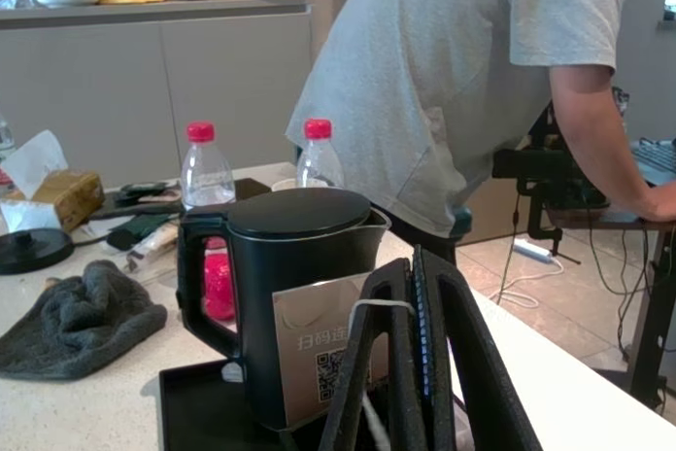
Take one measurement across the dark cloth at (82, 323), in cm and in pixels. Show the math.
Physical size ≈ 20.5 cm
Edges: (2, 377), (140, 285)
Size in pixels = √((140 - 2)² + (377 - 285)²) = 166 px
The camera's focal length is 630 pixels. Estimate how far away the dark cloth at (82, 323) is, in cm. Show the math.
Depth = focal length · physical size / size in pixels = 630 · 20.5 / 166 = 77.8 cm
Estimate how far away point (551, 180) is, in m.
1.215
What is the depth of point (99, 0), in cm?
200.9
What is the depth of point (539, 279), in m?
2.521
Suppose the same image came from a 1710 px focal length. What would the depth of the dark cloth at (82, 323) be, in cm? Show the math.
Depth = focal length · physical size / size in pixels = 1710 · 20.5 / 166 = 211.2 cm
